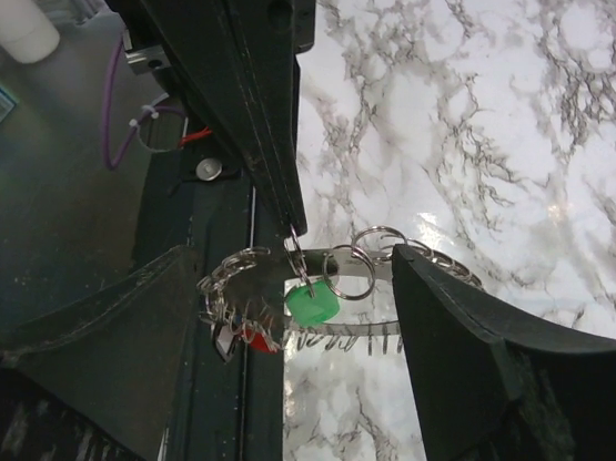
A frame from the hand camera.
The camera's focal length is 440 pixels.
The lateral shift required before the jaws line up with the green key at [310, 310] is 0.6 cm right.
